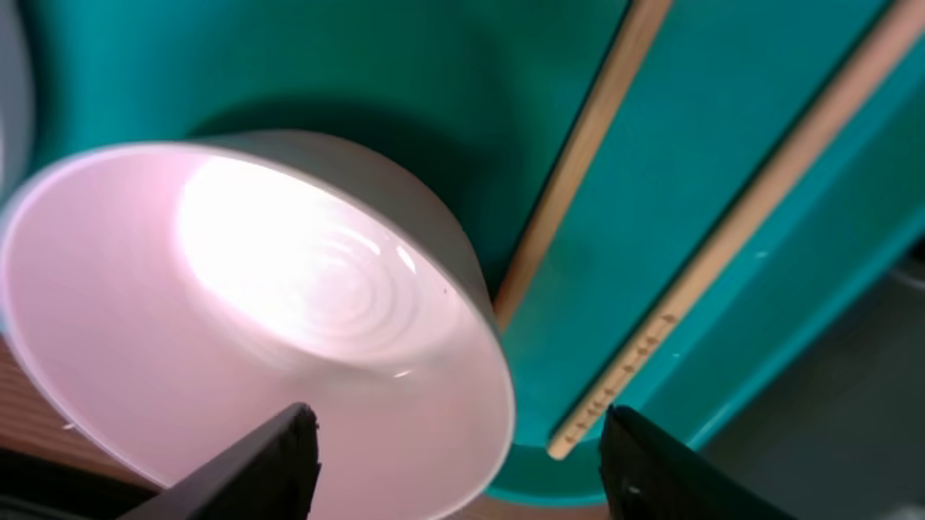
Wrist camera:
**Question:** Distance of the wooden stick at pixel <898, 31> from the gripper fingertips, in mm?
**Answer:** Approx. 124 mm.

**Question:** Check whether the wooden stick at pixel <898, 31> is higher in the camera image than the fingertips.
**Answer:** Yes.

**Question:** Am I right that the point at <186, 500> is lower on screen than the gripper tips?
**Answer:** Yes.

